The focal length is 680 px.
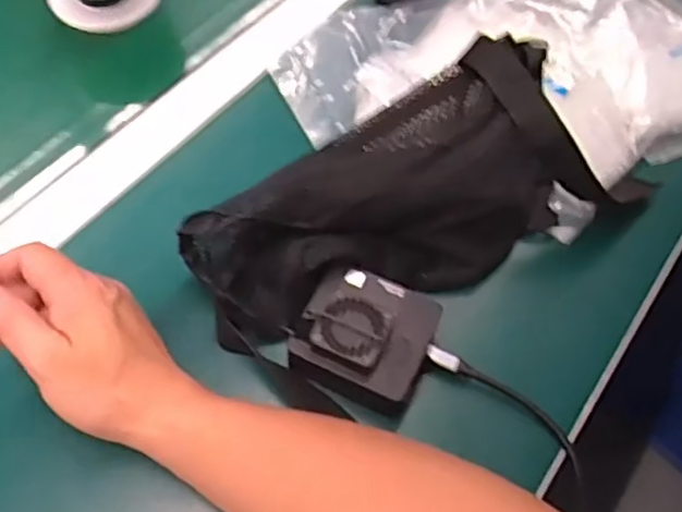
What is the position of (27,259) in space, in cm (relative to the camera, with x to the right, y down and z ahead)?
(-17.1, 0.2, 37.0)

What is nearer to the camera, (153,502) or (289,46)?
(153,502)

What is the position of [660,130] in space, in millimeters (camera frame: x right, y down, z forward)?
(242, -95, 511)

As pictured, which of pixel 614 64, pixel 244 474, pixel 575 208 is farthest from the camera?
pixel 614 64

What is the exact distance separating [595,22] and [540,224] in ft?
0.64

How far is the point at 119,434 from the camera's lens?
349mm

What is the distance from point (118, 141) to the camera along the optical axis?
0.51 metres

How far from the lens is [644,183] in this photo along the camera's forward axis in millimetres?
493

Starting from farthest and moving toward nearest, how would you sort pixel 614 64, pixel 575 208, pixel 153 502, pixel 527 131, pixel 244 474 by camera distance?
pixel 614 64, pixel 575 208, pixel 527 131, pixel 153 502, pixel 244 474

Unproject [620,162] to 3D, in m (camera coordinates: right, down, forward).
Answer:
(0.206, -0.069, 0.497)

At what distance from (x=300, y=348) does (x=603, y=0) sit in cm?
38.8

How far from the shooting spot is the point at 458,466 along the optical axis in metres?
0.34

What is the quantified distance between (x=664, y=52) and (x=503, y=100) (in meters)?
0.20

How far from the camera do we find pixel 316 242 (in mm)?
417

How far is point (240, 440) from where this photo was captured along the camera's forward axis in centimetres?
33.9

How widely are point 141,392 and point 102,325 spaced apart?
1.61 inches

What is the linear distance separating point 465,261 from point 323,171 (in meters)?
0.11

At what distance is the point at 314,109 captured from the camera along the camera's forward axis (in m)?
0.53

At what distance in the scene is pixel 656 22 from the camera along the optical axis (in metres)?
0.56

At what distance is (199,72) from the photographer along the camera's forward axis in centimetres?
55.0

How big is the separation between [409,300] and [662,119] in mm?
259

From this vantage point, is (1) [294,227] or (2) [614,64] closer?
(1) [294,227]

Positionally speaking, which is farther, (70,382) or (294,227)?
(294,227)
